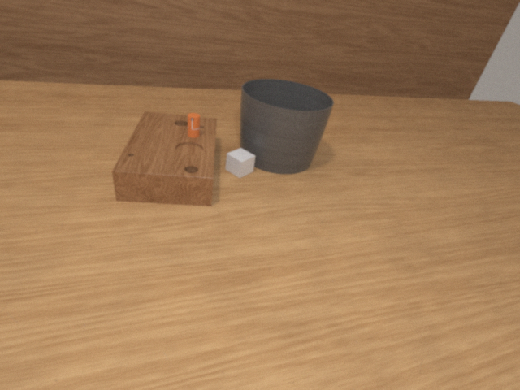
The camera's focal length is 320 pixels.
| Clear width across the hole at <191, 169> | 1.6 cm |
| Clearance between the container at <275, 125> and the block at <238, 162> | 1.0 cm |
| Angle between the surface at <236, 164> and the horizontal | 89 deg |
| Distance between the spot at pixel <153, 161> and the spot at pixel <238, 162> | 11.7 cm |
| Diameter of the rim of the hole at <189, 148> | 3.7 cm |
